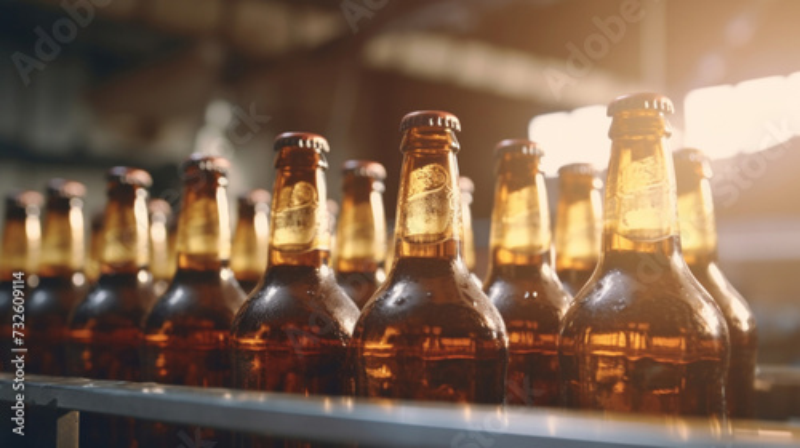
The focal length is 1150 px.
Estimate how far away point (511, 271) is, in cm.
61.3
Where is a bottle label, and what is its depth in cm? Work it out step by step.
Pixel: (429, 205)
Opposite edges: (426, 242), (434, 164)
Size in pixels = √((434 − 426)² + (242 − 164)²) = 78 px
True size ≈ 3.6 cm
Distance = focal length × true size ÷ size in pixels = 1150 × 3.6 ÷ 78 = 53.1 cm
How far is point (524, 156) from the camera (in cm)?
61.1
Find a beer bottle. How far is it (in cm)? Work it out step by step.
Pixel: (642, 288)
Opposite edges: (639, 93), (648, 410)
Size in pixels = √((648 − 639)² + (410 − 93)²) = 317 px
True size ≈ 13.9 cm
Distance = focal length × true size ÷ size in pixels = 1150 × 13.9 ÷ 317 = 50.4 cm
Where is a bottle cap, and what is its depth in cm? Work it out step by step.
Pixel: (640, 103)
Opposite edges: (608, 104), (671, 101)
Size in pixels = √((671 − 608)² + (104 − 101)²) = 63 px
True size ≈ 2.8 cm
Distance = focal length × true size ÷ size in pixels = 1150 × 2.8 ÷ 63 = 51.1 cm
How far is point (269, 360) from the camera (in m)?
0.55
